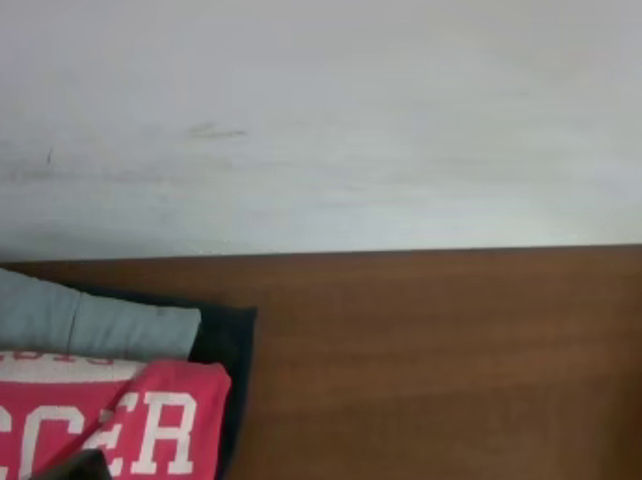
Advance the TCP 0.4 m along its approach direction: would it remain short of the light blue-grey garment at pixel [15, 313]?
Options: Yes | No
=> No
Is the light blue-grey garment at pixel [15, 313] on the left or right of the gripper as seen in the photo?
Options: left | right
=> left
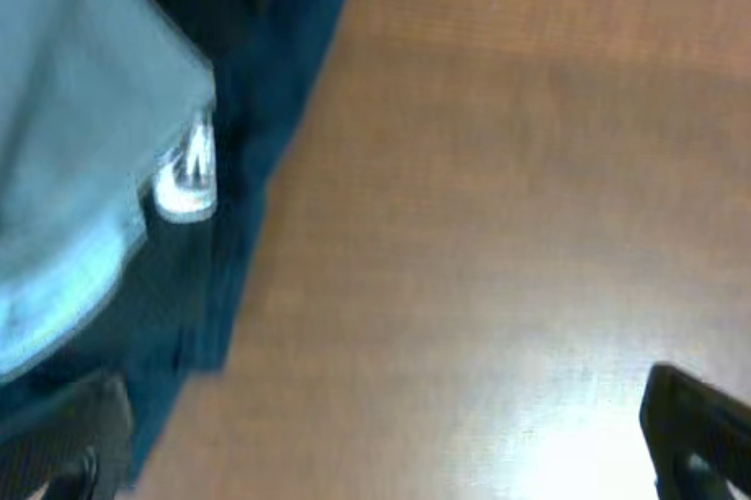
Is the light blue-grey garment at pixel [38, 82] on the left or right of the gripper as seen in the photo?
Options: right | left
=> left
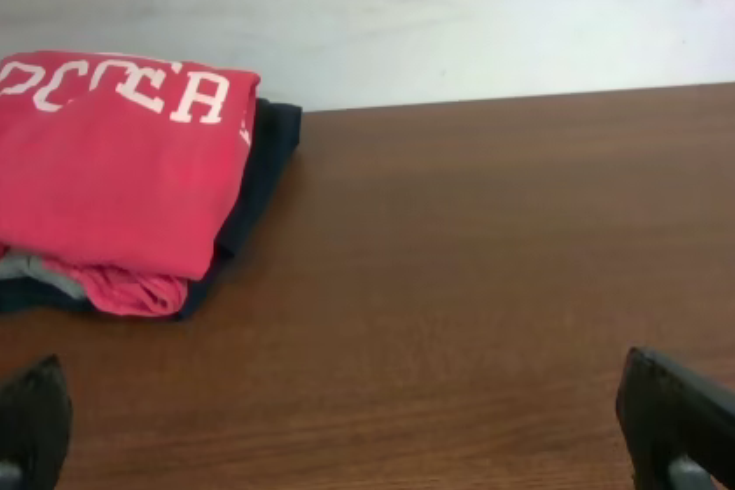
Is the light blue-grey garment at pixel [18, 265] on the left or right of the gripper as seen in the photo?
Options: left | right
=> left
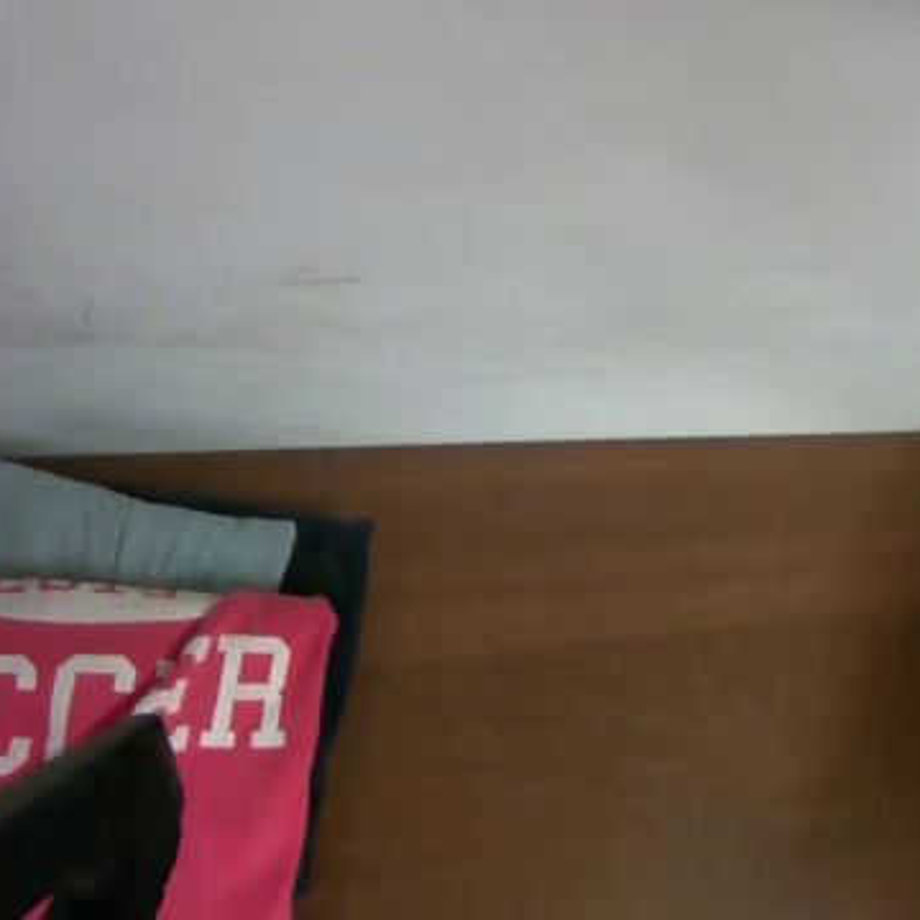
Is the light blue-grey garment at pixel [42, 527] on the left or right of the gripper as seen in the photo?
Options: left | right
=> left
